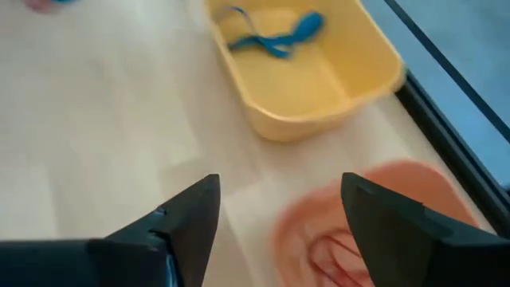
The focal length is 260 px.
forward end effector travel left to the orange basket at (x=413, y=182) = 8.7 centimeters
lateral gap from the jaws to the orange basket at (x=413, y=182) = 11.7 centimeters to the right
